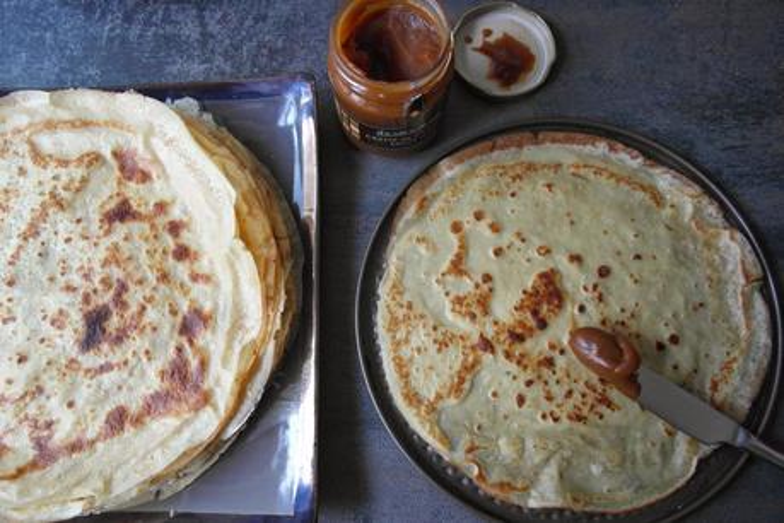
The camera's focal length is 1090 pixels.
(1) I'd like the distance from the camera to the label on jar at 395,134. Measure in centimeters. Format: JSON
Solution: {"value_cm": 76.2}
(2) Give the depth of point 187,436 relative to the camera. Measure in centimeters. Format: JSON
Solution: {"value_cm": 71.8}
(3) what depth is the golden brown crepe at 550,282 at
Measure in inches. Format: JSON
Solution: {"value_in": 28.6}
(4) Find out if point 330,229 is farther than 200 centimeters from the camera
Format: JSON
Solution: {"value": false}
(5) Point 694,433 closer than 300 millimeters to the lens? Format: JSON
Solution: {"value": false}
